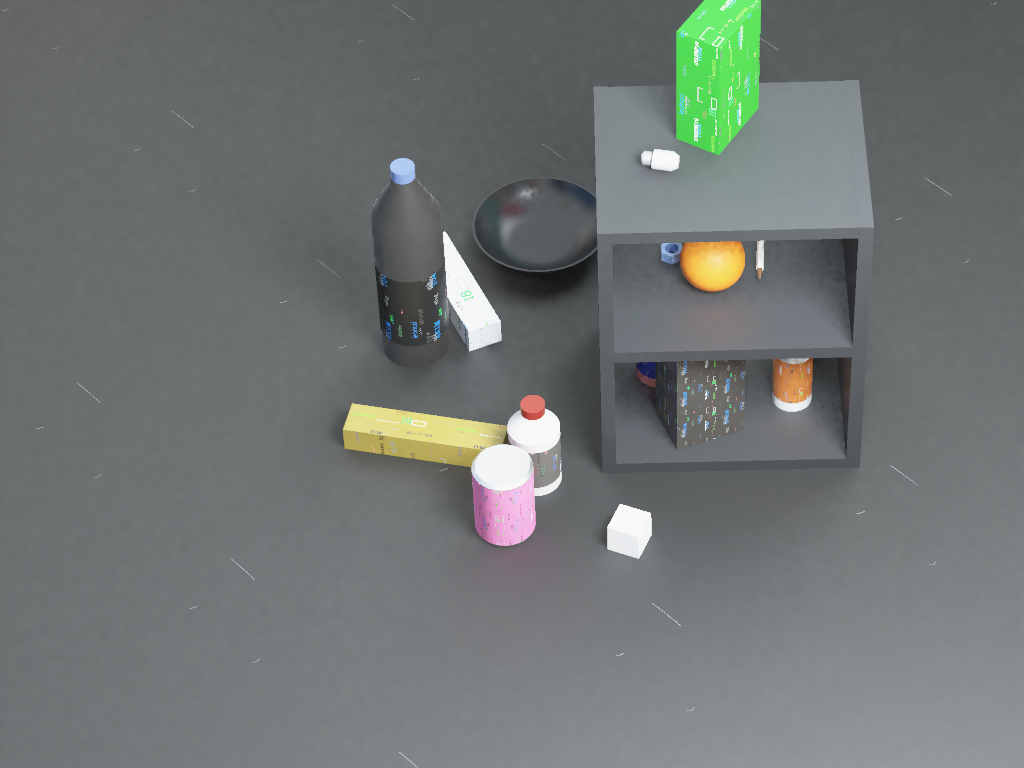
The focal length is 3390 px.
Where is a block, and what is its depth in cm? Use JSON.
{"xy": [629, 531], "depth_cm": 407.5}
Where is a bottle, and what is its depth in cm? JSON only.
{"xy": [410, 270], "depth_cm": 419.9}
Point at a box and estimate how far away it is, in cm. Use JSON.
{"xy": [717, 72], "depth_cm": 388.1}
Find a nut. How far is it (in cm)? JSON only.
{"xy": [671, 256], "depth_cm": 412.4}
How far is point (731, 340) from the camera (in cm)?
404.3
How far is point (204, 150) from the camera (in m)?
4.619
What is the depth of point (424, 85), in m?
4.694
